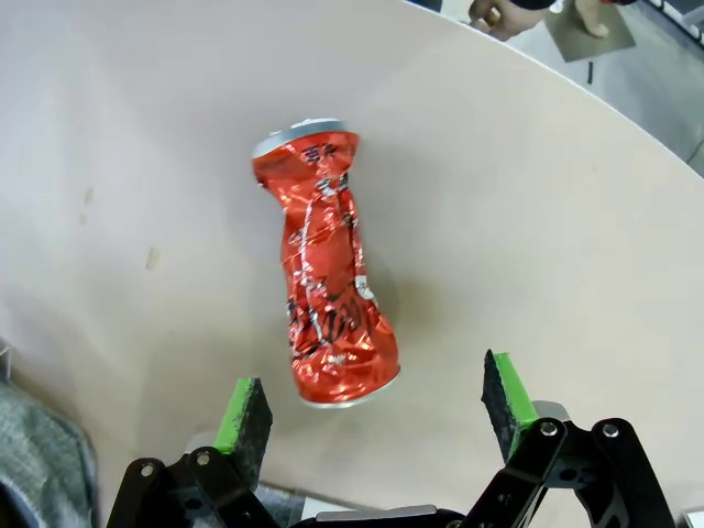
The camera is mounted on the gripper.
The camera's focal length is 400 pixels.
Input: How much distance separates the camera from the bare table at (131, 131)?
[A] 198 millimeters [B] 290 millimeters
Output: A
Input: closest to cam between the red can at (325, 264) and pixel (193, 244)?
[A] pixel (193, 244) [B] the red can at (325, 264)
Output: B
Input: What distance separates the bare table at (131, 131) from the red can at (325, 264)?
[A] 30 millimeters [B] 143 millimeters [C] 50 millimeters [D] 85 millimeters
Output: B
Input: Which is more close to camera, pixel (102, 355) or pixel (371, 392)?
[A] pixel (102, 355) [B] pixel (371, 392)
Output: B
Input: How far away from the viewer does pixel (645, 355) sit?
[A] 110 millimeters [B] 224 millimeters
Output: B
Input: How far back from the lens is pixel (651, 248)?
[A] 103 millimeters [B] 215 millimeters
Output: B
